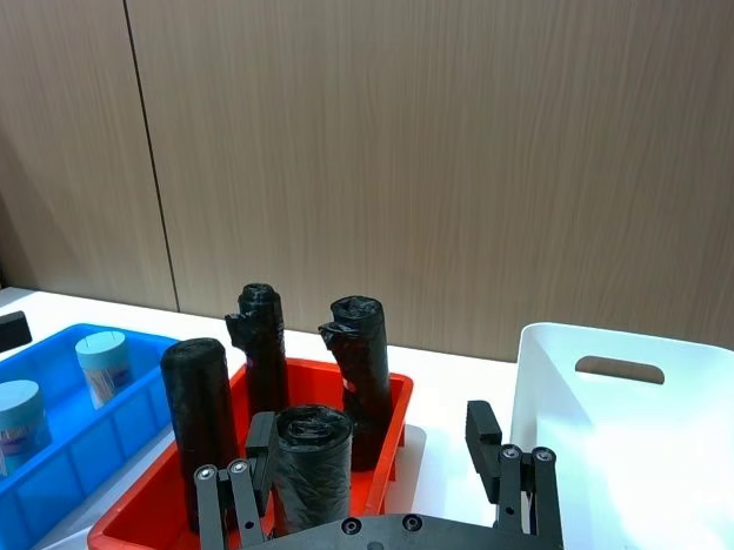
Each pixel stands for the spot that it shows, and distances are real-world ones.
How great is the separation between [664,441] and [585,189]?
27.1 cm

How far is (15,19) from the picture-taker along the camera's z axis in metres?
0.643

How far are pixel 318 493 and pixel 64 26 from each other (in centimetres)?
71.5

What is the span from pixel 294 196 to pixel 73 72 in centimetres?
37.2

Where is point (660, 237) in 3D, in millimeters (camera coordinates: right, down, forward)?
(324, -41, 511)

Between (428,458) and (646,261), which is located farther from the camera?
(646,261)

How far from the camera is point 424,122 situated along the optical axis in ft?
1.774

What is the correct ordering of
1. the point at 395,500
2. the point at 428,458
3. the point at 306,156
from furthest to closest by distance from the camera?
1. the point at 306,156
2. the point at 428,458
3. the point at 395,500

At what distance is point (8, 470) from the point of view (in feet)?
1.341

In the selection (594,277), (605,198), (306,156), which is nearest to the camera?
(605,198)

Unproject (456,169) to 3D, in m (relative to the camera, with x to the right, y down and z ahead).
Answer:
(0.106, -0.125, 0.549)

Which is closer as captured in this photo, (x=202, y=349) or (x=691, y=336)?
(x=202, y=349)

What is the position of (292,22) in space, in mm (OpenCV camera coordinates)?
(-89, -299, 544)

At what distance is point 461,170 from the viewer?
0.548 metres

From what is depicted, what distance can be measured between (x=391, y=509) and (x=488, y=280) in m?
0.302

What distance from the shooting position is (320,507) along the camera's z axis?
0.811ft

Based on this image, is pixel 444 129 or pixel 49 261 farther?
pixel 49 261

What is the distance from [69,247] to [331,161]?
0.504m

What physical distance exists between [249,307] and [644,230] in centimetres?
43.1

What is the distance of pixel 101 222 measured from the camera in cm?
73.5

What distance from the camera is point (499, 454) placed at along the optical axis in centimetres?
14.0

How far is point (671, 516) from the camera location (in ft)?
1.279

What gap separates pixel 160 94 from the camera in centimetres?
62.7
